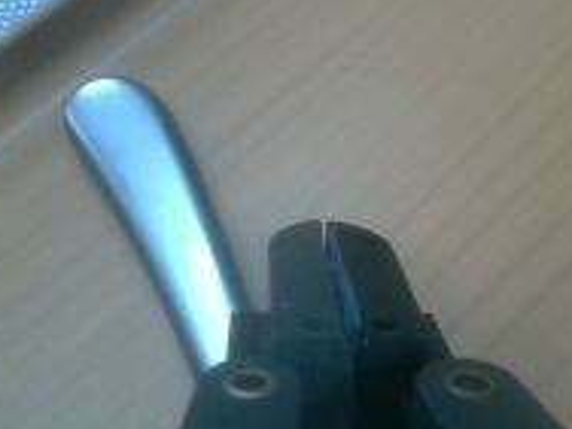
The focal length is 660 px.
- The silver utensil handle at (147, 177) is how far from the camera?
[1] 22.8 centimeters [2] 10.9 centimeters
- 2
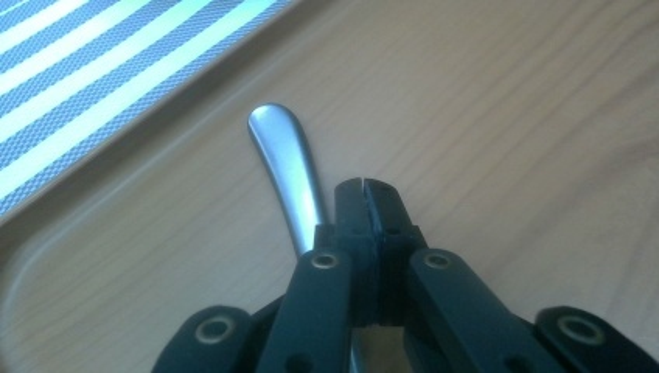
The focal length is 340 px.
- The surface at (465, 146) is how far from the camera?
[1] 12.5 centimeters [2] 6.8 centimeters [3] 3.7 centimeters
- 1
